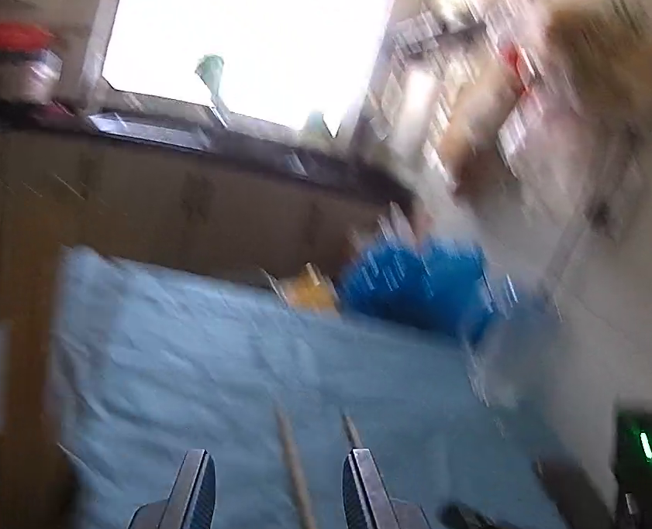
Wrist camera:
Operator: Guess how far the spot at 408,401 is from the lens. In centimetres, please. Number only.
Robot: 54.4
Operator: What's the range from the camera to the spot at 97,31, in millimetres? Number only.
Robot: 1760
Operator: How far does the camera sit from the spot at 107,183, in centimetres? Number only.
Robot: 146.8
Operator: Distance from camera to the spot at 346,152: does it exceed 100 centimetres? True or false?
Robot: True
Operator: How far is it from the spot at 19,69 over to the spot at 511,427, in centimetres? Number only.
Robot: 169.0
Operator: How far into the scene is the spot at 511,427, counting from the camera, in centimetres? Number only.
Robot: 56.7
